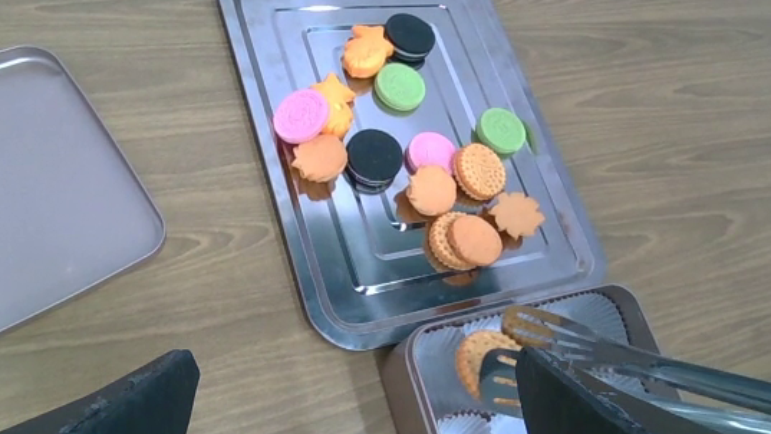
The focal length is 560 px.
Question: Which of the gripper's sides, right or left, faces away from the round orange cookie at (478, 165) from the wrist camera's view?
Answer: left

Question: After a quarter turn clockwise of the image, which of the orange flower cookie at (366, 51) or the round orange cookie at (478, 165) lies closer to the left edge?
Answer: the round orange cookie

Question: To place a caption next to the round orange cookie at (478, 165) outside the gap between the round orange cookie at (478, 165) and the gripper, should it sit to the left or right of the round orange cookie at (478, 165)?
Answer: right

